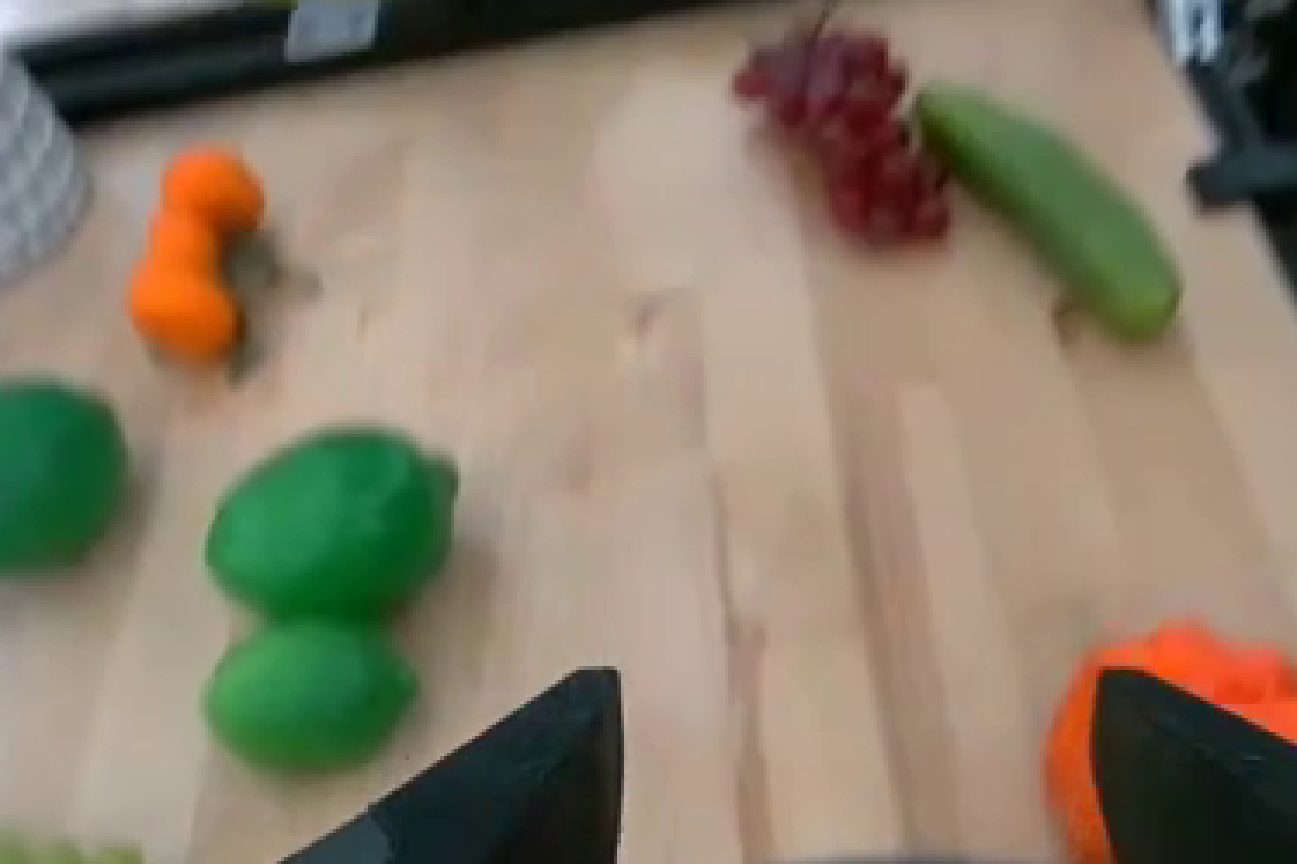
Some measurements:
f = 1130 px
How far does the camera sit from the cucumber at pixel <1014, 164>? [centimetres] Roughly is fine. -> roughly 46 cm
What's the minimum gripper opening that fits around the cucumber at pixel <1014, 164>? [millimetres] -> roughly 37 mm
